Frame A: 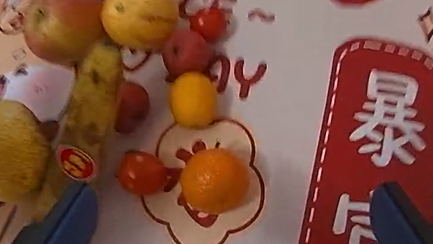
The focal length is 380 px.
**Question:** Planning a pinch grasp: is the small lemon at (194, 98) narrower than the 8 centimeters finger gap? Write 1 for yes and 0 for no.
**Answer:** 1

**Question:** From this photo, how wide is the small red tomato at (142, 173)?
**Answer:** 3.2 centimeters.

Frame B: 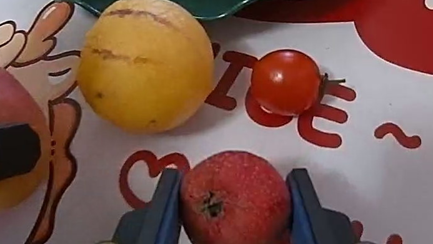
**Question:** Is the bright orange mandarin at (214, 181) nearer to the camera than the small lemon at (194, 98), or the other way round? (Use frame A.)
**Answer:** The bright orange mandarin.

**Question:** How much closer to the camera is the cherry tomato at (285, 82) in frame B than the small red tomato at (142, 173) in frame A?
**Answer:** 7.5 centimeters.

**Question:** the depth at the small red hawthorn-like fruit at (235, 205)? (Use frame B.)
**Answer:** 10.1 centimeters.

